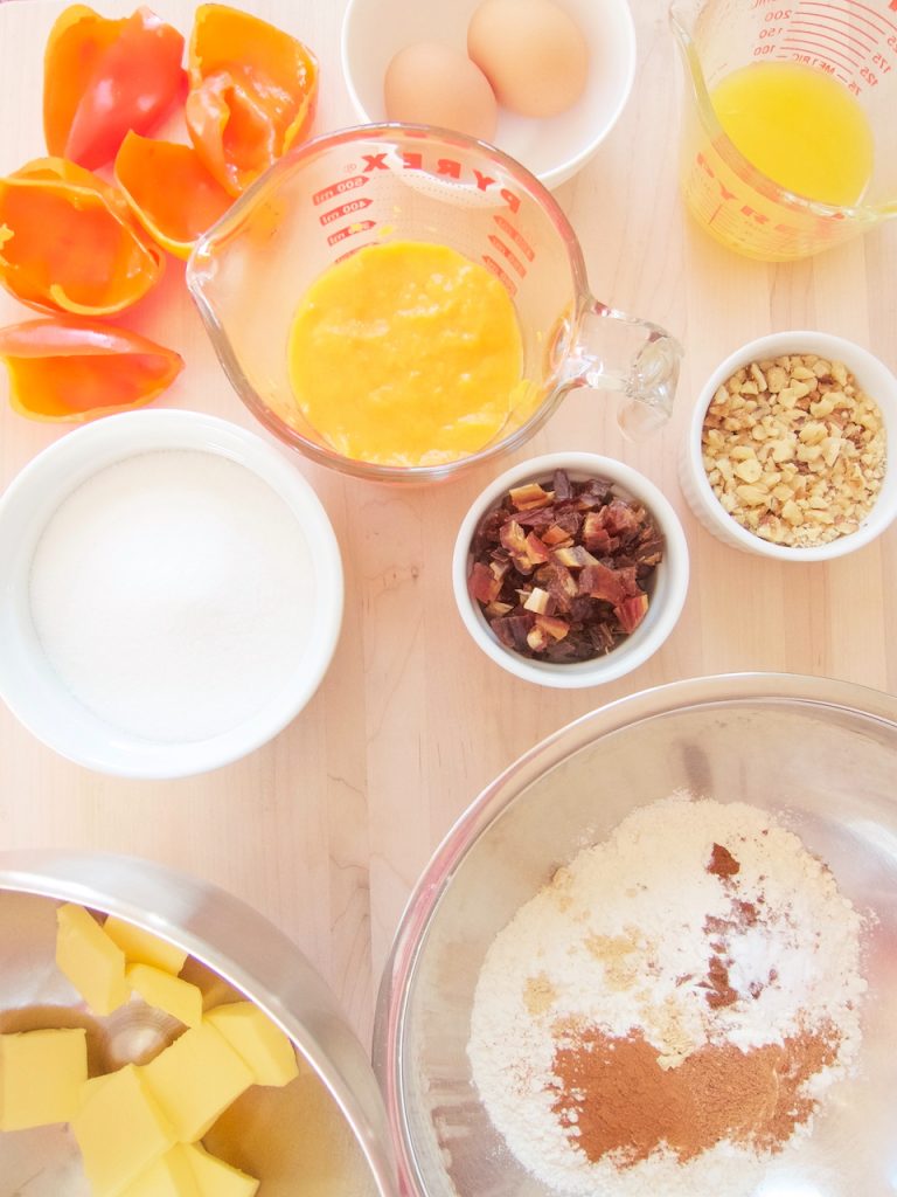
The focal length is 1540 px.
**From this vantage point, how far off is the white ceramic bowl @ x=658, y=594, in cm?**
53.6 centimetres.

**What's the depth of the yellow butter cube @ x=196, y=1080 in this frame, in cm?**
50.5 centimetres.

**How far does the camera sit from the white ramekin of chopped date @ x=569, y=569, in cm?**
52.6 centimetres.

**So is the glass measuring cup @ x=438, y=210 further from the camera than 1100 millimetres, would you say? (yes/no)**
No.

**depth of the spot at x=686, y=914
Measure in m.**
0.532 metres.

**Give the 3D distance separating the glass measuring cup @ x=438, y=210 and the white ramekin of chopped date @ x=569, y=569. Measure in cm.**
13.5 centimetres.

